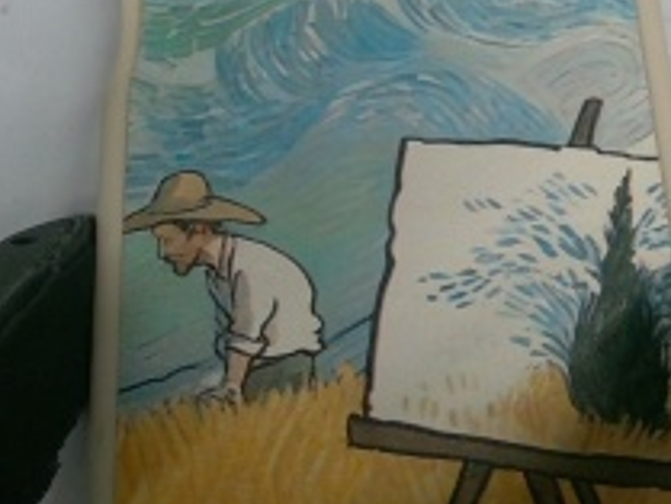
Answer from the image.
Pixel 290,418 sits 78 millimetres from the camera.
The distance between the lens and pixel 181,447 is 78 millimetres.
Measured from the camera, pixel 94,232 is 84 millimetres away.
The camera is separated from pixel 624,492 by 76 millimetres.
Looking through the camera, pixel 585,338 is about 78 millimetres away.
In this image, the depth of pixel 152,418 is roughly 78 millimetres.
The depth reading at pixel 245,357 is 79 millimetres.
